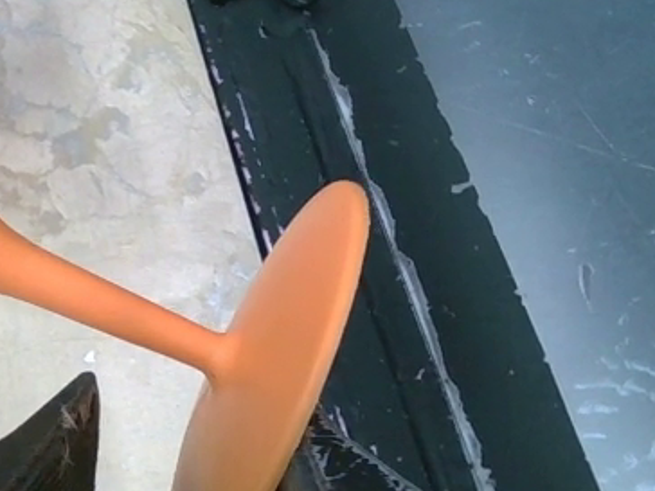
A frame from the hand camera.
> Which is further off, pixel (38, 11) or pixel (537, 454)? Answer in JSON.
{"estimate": "pixel (38, 11)"}
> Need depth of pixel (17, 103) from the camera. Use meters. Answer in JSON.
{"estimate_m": 0.436}
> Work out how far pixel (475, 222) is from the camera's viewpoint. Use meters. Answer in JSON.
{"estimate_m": 0.401}
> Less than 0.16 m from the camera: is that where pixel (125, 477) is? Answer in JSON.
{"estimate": false}
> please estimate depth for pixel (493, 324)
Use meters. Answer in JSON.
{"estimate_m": 0.380}
